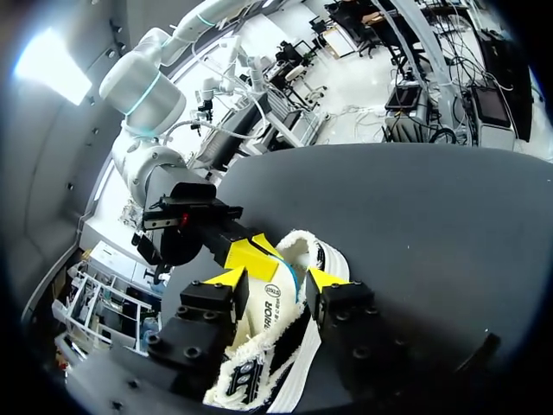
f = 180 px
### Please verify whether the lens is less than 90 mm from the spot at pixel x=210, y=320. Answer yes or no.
yes

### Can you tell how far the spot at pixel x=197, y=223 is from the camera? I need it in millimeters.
roughly 162 mm

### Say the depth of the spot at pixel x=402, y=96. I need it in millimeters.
roughly 711 mm

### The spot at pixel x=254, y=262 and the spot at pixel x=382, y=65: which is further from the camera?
the spot at pixel x=382, y=65

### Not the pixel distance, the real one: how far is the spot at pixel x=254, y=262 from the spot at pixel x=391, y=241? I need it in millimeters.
roughly 123 mm

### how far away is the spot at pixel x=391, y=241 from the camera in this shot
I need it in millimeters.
roughly 141 mm

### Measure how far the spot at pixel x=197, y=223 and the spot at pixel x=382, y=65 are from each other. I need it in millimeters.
roughly 2829 mm

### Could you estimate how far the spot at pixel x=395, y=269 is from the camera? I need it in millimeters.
roughly 127 mm

